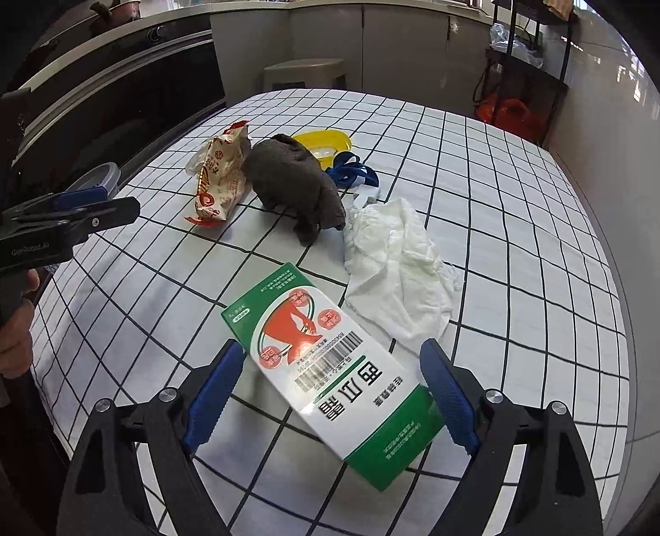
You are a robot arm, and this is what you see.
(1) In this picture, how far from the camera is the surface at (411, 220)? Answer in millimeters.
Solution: about 165 mm
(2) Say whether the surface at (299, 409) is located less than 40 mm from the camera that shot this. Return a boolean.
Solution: false
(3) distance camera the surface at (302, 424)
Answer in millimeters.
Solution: about 117 mm
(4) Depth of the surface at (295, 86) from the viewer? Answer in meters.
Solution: about 0.714 m
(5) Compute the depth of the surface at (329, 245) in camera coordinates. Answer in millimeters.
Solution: about 184 mm
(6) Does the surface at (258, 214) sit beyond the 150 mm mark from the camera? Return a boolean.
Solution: true
